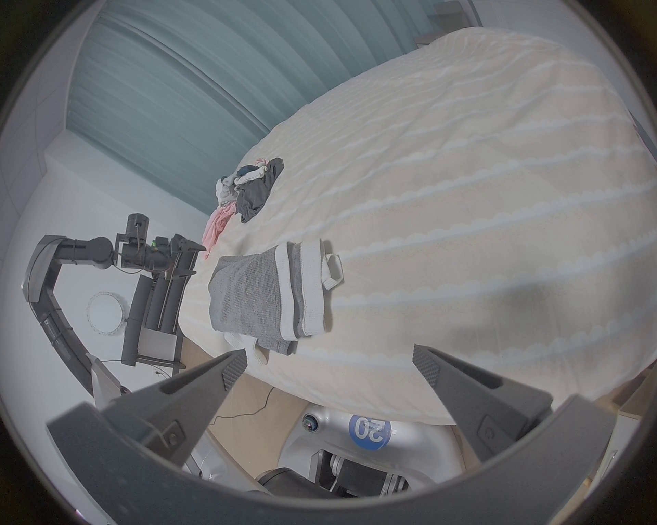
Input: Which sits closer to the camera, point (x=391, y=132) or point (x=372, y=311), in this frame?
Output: point (x=372, y=311)
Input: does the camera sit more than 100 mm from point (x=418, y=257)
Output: yes
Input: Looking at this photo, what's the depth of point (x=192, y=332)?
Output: 601 mm
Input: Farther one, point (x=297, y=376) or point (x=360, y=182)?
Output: point (x=360, y=182)
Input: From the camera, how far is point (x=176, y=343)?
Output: 1775 mm
